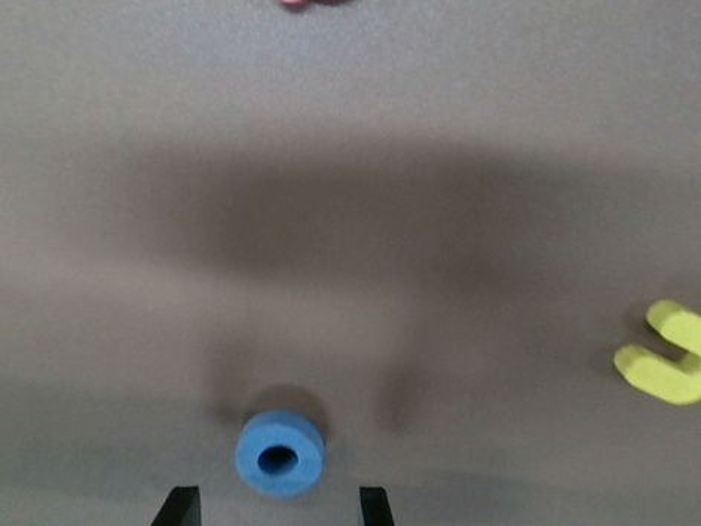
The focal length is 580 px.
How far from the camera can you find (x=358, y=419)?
0.16 metres

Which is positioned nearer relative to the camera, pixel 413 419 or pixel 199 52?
pixel 199 52

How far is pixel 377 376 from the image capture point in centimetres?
15.7

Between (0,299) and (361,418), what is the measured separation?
10.3 cm

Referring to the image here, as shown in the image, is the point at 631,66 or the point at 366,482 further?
the point at 366,482

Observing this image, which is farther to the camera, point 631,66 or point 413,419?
point 413,419

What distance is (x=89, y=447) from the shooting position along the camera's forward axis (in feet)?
0.53

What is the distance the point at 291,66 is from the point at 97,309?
0.263ft

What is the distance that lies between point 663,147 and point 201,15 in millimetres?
110

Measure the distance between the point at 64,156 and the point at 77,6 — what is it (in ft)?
0.11

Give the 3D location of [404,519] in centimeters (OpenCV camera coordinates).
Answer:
(1.7, 7.9, 17.4)

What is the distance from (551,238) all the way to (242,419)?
0.10 m

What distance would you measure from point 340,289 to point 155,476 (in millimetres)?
82

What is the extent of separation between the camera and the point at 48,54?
0.13 metres

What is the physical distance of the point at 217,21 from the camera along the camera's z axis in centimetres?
12.8

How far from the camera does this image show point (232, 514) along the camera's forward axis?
172 millimetres

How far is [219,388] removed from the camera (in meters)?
0.16

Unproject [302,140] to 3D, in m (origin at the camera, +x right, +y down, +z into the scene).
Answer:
(-0.012, -0.029, 0.137)

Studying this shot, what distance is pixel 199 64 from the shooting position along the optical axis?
0.13 metres

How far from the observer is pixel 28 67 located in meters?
0.13

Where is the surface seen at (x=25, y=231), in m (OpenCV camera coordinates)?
(-0.082, -0.008, 0.141)
